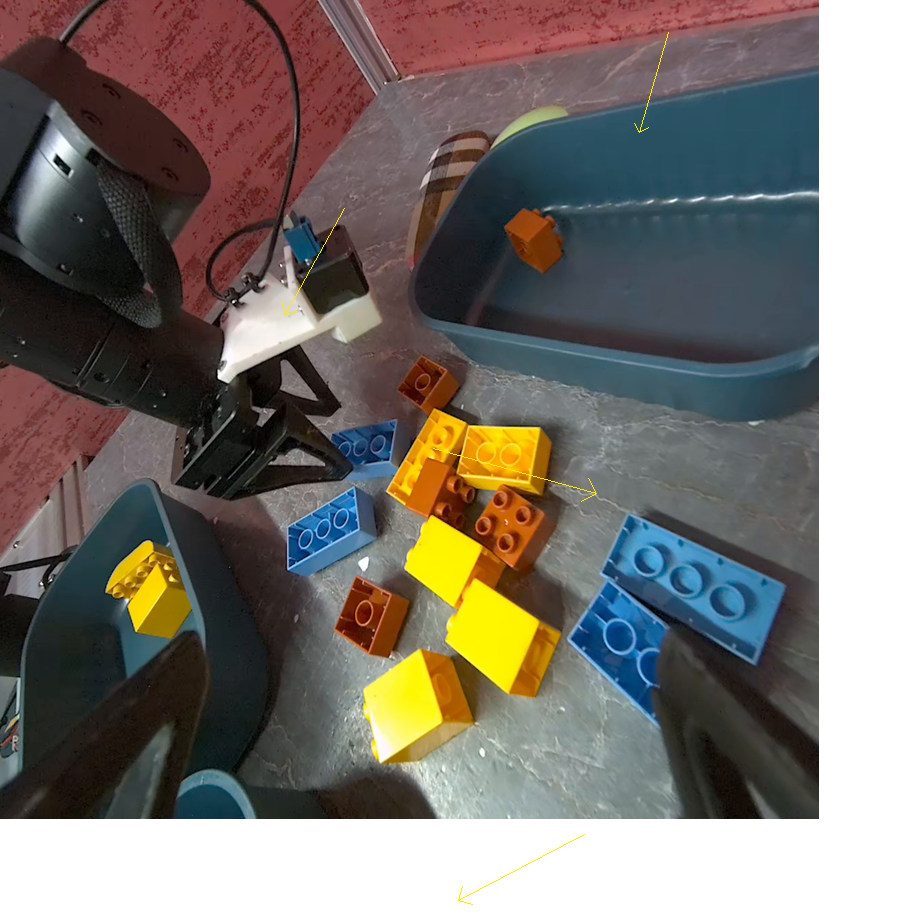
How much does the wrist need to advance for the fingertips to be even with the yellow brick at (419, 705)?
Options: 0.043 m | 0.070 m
0.070 m
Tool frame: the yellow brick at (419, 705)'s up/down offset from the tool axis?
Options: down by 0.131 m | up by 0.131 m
down by 0.131 m
